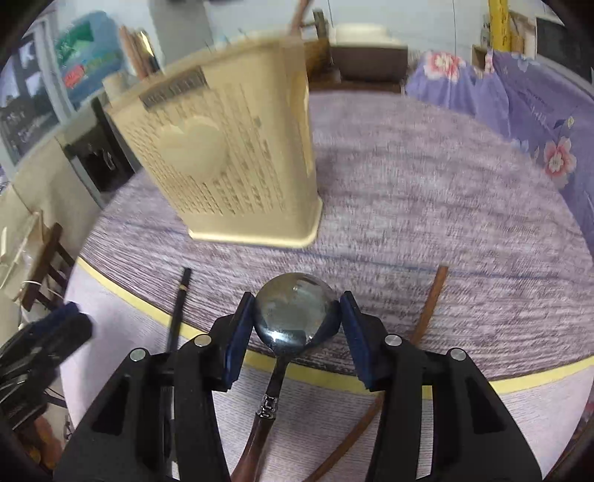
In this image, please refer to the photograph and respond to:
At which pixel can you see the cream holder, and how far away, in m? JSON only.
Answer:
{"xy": [230, 163], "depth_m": 0.134}

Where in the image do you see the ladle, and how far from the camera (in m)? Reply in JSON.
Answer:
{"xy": [293, 315], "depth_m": 0.109}

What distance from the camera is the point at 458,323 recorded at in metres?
0.12

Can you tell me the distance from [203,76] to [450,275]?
0.681 feet

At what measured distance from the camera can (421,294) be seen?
0.473ft

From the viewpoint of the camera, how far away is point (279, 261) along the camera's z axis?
0.605 ft

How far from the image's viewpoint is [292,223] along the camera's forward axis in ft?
0.56

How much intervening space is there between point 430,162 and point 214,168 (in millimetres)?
242

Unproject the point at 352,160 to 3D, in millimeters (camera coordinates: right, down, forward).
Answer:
(65, -95, 257)

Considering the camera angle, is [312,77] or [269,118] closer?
[269,118]

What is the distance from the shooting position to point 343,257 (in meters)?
0.18

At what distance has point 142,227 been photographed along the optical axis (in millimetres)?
253

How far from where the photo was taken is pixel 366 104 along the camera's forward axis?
377 mm

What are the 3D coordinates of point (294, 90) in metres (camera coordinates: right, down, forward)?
(-0.002, -0.081, 0.105)

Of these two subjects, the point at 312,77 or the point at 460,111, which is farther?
the point at 312,77

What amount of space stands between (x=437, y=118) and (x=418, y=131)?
0.291 feet

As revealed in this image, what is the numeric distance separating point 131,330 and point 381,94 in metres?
0.59

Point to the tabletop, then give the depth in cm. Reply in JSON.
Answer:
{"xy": [427, 208], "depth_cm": 19.2}

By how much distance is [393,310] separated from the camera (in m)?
0.14

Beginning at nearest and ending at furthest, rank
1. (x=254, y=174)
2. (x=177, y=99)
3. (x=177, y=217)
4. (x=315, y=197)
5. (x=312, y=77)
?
(x=177, y=99) → (x=254, y=174) → (x=315, y=197) → (x=177, y=217) → (x=312, y=77)
